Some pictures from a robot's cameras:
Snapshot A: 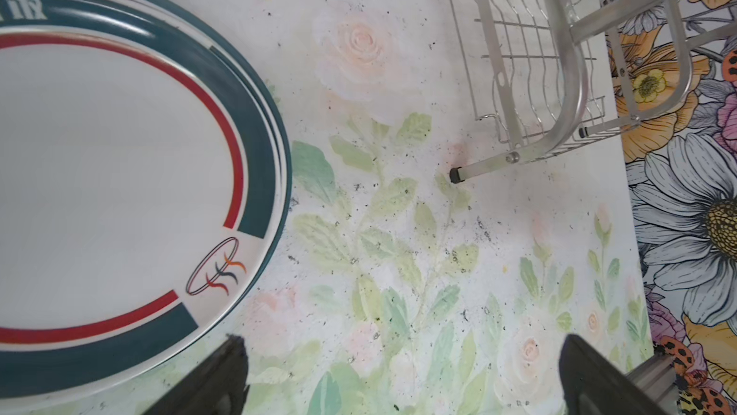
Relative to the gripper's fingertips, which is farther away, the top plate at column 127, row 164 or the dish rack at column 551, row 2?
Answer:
The dish rack.
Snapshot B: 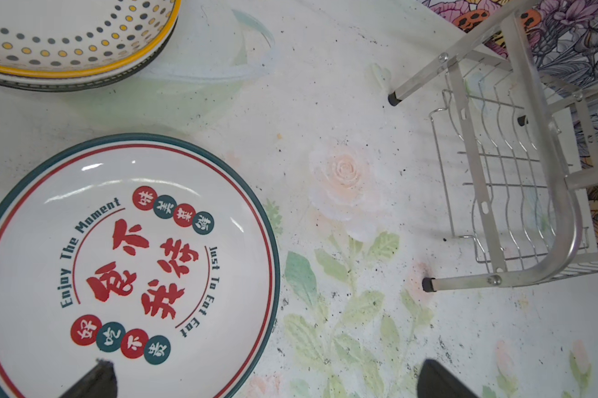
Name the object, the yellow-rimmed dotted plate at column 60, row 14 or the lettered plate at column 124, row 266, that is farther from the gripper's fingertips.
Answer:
The yellow-rimmed dotted plate.
